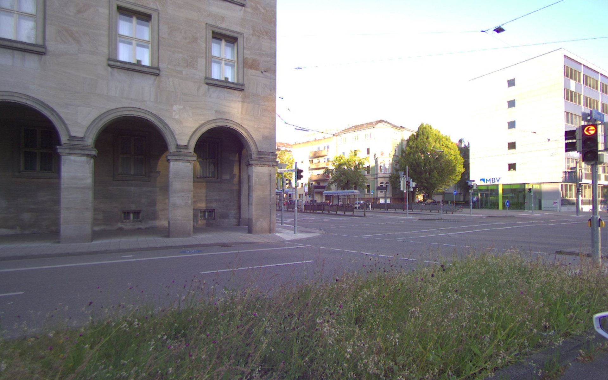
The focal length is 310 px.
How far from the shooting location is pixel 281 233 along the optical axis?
14.7m

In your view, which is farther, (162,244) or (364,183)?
(364,183)

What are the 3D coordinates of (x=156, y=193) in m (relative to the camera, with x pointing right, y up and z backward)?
(-7.61, -0.05, -15.82)

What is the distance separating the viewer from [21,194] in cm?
1319

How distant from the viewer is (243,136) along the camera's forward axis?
574 inches

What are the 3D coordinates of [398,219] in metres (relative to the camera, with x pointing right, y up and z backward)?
(6.80, -1.96, -22.94)

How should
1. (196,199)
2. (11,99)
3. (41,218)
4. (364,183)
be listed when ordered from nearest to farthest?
(11,99), (41,218), (196,199), (364,183)

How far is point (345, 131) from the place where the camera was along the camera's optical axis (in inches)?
2737

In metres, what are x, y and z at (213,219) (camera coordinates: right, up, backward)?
(-5.15, -1.46, -17.23)

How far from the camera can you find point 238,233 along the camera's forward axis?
14122 millimetres

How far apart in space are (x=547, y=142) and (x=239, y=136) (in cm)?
5041

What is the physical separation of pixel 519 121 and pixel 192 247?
55.7 meters

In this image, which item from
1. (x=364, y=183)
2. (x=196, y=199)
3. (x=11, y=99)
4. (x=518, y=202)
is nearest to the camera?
(x=11, y=99)

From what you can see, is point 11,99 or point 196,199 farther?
point 196,199

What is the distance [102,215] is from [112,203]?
68 centimetres

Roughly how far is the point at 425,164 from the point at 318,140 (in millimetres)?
28692

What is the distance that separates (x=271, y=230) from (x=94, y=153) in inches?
314

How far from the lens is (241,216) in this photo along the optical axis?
17.9 meters

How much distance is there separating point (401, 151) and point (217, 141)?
5619 cm

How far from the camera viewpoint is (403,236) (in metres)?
13.9

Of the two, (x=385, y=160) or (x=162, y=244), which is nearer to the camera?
(x=162, y=244)

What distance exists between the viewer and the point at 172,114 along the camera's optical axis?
13.0 m

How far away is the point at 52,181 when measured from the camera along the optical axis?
1374 cm
